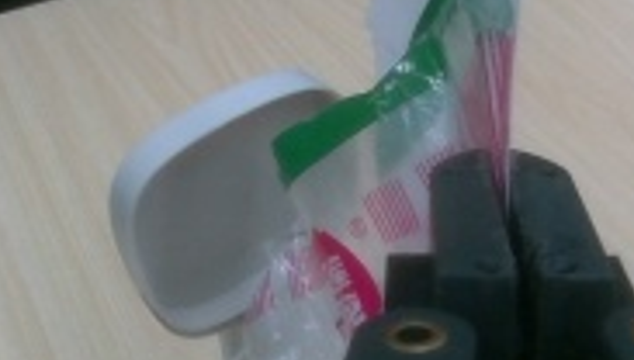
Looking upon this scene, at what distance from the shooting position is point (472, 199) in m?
0.094

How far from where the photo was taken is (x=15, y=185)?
1.388 feet

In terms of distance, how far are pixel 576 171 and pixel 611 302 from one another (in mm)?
363

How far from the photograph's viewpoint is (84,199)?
41.4 cm

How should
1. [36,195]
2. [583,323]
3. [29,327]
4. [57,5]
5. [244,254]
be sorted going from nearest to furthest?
1. [583,323]
2. [244,254]
3. [29,327]
4. [36,195]
5. [57,5]

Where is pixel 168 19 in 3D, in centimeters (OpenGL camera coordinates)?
(-9.6, 10.7, -51.5)

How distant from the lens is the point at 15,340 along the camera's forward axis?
36.1 centimetres

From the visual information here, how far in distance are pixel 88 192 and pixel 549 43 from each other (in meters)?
0.303

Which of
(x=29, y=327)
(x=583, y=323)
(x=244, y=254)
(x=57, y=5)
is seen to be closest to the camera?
(x=583, y=323)

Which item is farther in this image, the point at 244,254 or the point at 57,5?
the point at 57,5

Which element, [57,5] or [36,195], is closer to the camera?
[36,195]

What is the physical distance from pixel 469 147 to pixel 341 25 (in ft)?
1.312

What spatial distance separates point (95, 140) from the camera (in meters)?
0.443

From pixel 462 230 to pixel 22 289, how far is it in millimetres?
334

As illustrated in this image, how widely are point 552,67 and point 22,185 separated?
0.322 metres

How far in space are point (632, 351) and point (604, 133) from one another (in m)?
0.402

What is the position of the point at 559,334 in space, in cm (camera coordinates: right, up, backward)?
(2.5, -1.6, -7.5)

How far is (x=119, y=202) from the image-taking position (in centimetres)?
19.3

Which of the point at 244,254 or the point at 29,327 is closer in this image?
the point at 244,254

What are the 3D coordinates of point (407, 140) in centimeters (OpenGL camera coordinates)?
(1.8, 0.8, -14.4)

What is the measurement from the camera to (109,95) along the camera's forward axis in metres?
0.467

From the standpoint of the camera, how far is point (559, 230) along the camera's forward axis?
8.5cm

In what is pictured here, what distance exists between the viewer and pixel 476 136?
0.119 metres
